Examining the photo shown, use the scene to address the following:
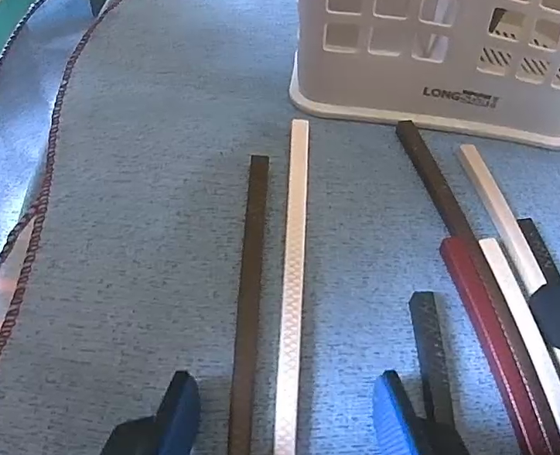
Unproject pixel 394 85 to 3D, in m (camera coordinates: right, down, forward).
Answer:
(0.049, -0.061, 0.193)

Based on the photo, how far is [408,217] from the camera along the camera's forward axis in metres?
0.164

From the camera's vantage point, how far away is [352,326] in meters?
0.136

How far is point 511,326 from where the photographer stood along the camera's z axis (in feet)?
0.443

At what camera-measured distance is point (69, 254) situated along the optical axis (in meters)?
0.140

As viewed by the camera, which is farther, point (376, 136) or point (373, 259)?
point (376, 136)

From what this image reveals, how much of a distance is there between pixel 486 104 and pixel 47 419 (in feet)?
0.671

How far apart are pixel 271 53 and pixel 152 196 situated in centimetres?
10.2

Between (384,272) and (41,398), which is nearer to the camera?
(41,398)

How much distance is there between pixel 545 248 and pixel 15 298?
0.592 feet

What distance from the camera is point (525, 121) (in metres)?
0.195

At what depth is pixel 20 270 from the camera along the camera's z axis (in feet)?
0.438

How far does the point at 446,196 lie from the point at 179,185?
0.316 feet

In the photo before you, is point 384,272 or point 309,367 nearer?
point 309,367

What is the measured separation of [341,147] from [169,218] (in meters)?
0.073

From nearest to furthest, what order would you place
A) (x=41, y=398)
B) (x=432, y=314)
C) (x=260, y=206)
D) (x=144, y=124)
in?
(x=41, y=398) → (x=432, y=314) → (x=260, y=206) → (x=144, y=124)

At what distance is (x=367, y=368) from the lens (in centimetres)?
12.8

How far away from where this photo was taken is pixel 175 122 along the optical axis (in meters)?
0.184

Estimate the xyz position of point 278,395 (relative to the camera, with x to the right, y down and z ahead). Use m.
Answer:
(0.000, 0.044, 0.120)

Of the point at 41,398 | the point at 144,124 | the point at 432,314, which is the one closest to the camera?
the point at 41,398

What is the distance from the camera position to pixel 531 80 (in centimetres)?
18.0

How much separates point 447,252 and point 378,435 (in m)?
0.069

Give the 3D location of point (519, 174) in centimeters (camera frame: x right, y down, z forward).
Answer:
(10.0, -2.4, 18.1)
